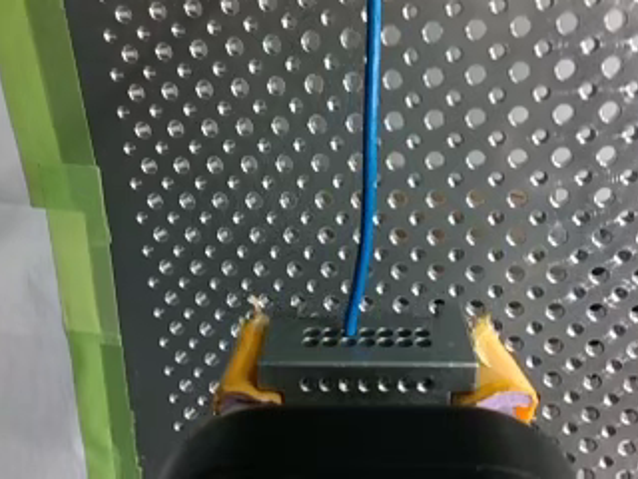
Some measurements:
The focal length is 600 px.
Report the point-to-point distance between pixel x=431, y=154 and the dark grey connector located at x=367, y=362. No need to be exact.

About 0.21 metres.

Checking: how far is pixel x=389, y=204 from my camera right now? No need to be exact.

About 0.31 metres.

which is nearer, pixel x=32, y=214 or the dark grey connector located at x=367, y=362

The dark grey connector located at x=367, y=362.

Okay, how far behind pixel x=329, y=36 does pixel x=28, y=296 sit? No need to be exact.

About 0.11 metres.

For this image, determine the depth of pixel x=469, y=104. No need to be exact.

About 0.29 metres.

what is distance between pixel x=32, y=214 and pixel x=329, y=36
No need to be exact.

About 0.21 metres.

How far is pixel x=431, y=154 from me, looking through this camera? No need to be exact.

About 0.30 metres.

dist pixel x=28, y=296 to pixel x=224, y=106? No need to be exact.

About 0.19 metres.

